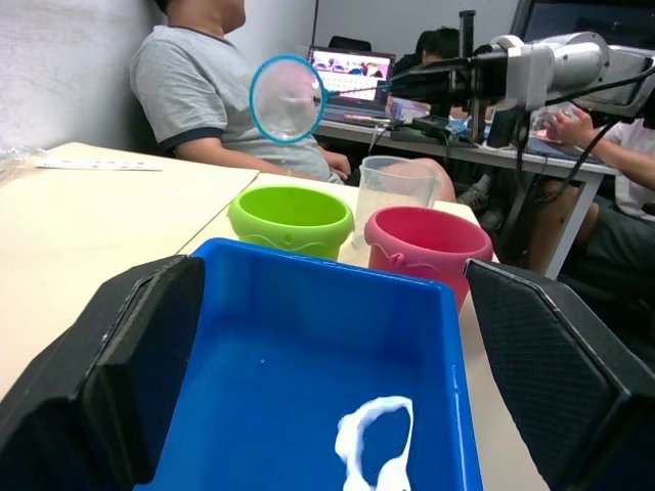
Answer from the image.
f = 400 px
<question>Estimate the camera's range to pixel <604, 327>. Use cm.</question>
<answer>6.4</answer>
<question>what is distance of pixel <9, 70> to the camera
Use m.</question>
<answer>0.613</answer>
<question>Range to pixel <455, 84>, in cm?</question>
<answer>37.0</answer>
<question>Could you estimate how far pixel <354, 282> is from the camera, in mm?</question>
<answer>318</answer>
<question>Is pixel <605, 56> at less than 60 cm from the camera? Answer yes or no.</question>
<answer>Yes.</answer>
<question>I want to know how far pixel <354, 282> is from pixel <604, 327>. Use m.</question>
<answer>0.256</answer>
